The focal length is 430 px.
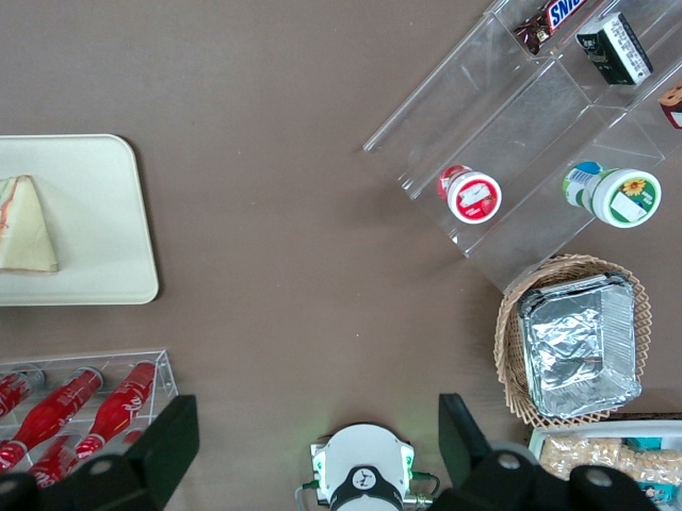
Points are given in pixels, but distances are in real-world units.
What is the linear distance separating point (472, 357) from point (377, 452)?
230 mm

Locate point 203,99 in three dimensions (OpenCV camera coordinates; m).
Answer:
(-0.197, -0.208, 0.578)

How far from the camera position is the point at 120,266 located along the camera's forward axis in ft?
2.14

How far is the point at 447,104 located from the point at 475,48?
0.248 ft

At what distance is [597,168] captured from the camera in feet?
1.37

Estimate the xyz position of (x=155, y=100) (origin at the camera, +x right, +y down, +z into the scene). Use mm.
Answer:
(-261, -207, 577)

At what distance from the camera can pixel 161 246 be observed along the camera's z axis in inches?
25.43

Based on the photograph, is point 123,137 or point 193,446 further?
point 123,137

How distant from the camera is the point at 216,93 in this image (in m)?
0.57

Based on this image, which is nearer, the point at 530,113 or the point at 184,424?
the point at 184,424

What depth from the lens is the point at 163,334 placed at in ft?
2.29

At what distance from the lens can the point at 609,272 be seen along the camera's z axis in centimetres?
59.6

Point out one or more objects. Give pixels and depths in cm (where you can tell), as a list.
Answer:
- sandwich [23, 227]
- cream tray [100, 213]: 62.8 cm

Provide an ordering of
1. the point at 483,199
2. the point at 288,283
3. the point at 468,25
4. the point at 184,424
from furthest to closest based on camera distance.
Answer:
the point at 288,283, the point at 468,25, the point at 483,199, the point at 184,424

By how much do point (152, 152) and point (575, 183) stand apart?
540 millimetres

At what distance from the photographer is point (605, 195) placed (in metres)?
0.39

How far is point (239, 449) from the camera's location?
2.566ft

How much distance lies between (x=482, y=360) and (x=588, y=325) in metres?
0.18
